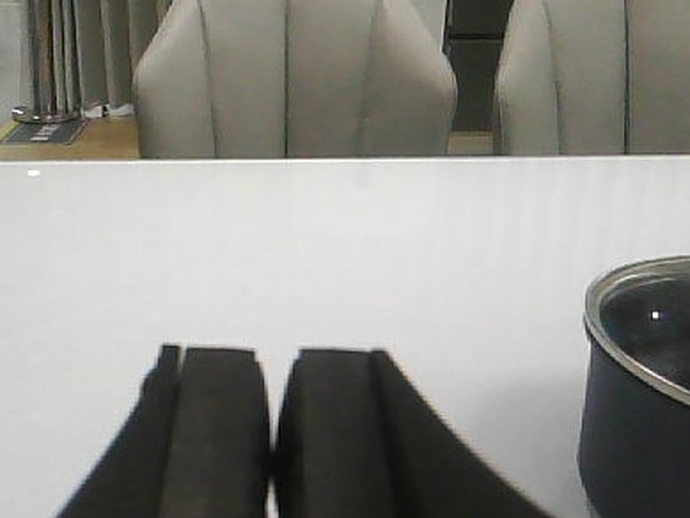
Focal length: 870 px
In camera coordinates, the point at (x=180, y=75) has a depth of 1.26 meters.
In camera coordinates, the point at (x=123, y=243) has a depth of 0.69 meters.
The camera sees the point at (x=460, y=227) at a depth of 0.74 meters.
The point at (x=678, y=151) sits 1.38 meters from the camera.
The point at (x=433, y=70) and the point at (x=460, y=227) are 0.59 meters apart.
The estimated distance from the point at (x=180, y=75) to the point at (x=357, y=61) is 0.27 meters.
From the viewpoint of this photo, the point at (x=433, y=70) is 1.28 meters away.
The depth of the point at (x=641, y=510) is 0.37 meters.
